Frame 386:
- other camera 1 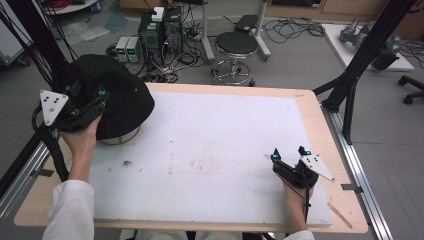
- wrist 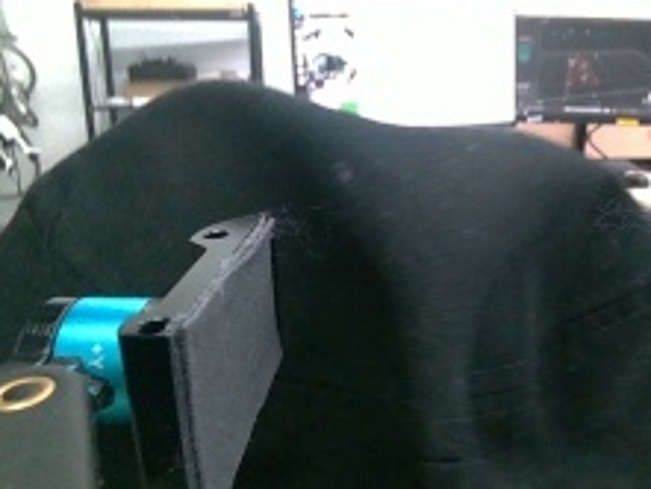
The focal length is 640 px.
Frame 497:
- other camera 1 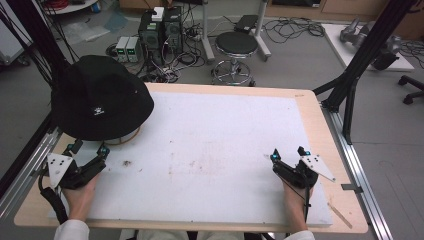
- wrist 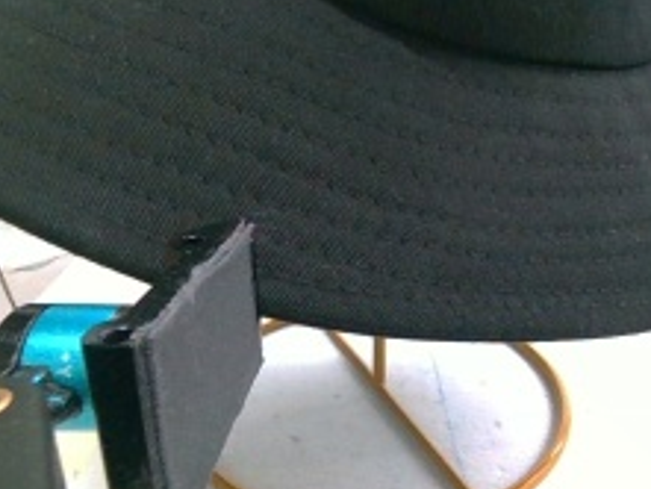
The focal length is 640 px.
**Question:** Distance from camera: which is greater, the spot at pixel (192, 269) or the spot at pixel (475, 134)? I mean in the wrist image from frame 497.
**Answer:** The spot at pixel (475, 134) is the more distant one.

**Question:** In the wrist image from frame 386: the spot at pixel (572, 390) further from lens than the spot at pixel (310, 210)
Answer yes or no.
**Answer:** Yes.

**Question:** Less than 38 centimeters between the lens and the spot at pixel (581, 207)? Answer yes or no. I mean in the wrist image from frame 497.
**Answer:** Yes.

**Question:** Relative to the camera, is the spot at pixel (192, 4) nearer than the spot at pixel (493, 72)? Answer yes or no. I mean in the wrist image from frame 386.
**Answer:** No.

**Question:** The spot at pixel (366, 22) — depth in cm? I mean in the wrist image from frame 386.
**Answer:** I'd estimate 177.6 centimeters.

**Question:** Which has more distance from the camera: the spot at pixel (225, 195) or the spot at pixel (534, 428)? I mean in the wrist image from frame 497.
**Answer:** The spot at pixel (534, 428) is further.

